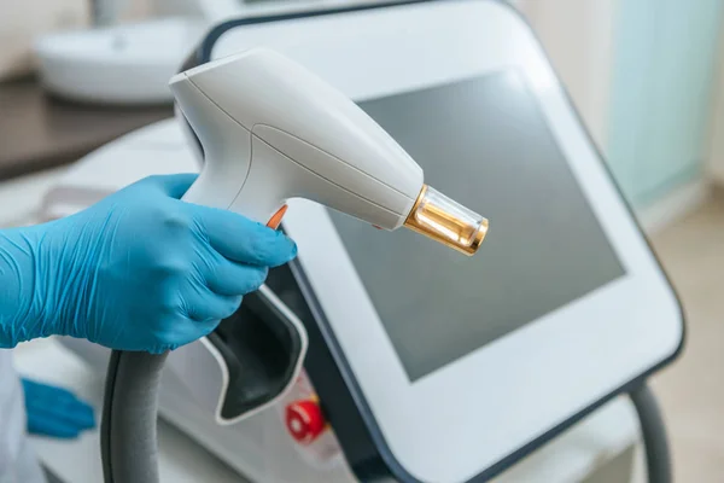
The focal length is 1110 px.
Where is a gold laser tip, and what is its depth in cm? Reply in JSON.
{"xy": [447, 221], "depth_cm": 77.8}
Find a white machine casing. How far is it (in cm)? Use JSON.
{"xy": [291, 143], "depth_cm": 76.0}
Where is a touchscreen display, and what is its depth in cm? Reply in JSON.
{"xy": [498, 187], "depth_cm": 105.6}
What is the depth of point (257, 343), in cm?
92.6
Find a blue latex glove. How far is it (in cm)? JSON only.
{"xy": [56, 411], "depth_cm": 105.3}
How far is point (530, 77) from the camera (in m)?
1.128
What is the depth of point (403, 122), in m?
1.001
